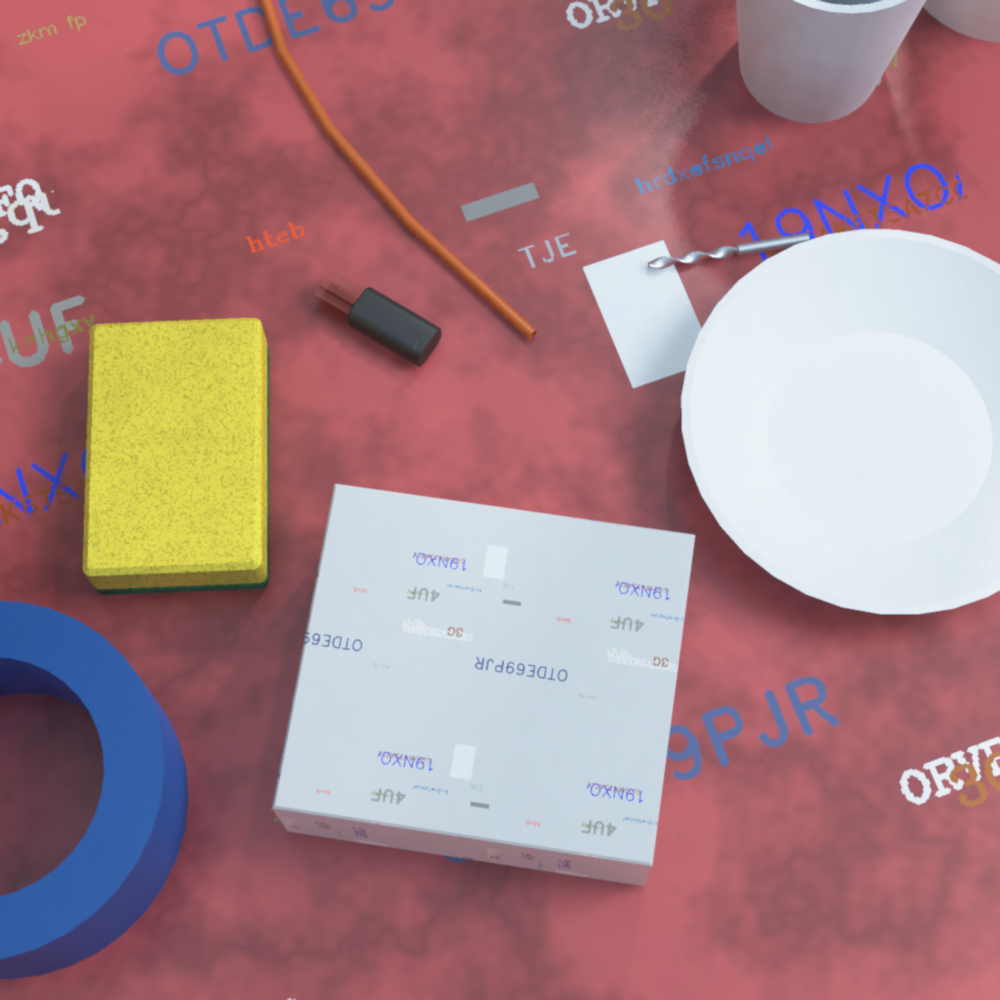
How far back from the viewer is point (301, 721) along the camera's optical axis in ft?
2.08

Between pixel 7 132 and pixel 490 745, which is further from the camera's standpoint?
pixel 7 132

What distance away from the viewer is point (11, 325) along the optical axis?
0.73 metres

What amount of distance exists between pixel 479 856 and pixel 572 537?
107 millimetres

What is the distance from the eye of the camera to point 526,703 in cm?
63.6

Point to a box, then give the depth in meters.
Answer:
(487, 684), 0.638 meters

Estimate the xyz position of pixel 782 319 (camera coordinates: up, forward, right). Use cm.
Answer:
(6.3, 71.2, 9.9)

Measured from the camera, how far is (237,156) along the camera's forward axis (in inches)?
29.52

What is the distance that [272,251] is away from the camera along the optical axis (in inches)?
29.01

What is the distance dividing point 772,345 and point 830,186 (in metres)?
0.07

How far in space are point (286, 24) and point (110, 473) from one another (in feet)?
0.65

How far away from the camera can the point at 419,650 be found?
2.107 feet

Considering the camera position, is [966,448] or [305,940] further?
[966,448]

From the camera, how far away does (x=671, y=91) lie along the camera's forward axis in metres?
0.76

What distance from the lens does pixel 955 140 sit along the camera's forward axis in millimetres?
748

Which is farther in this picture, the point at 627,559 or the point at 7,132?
the point at 7,132

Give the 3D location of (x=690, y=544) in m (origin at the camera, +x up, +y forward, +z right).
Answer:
(-0.014, 0.653, 0.061)

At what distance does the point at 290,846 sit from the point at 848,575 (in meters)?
0.21
